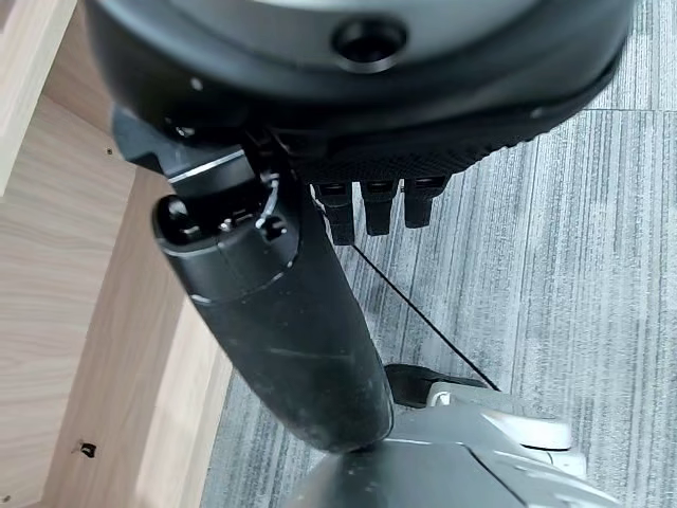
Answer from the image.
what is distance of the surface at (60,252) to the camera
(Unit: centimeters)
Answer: 54 cm.
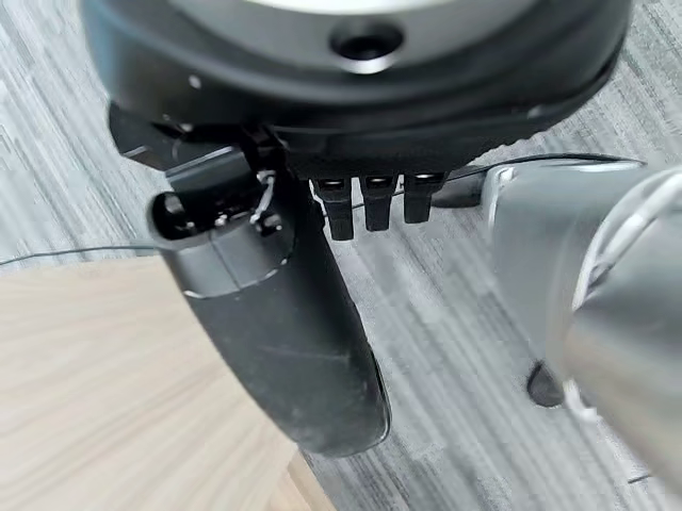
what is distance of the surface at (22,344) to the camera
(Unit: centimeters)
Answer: 33 cm.
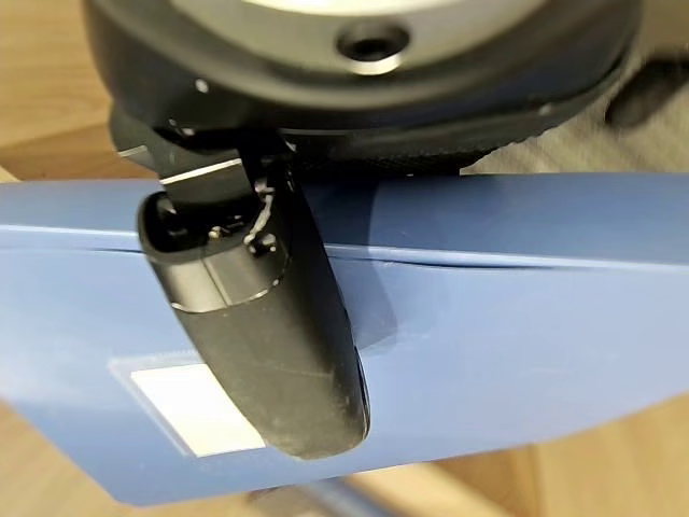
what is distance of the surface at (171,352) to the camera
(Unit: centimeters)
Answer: 12 cm.
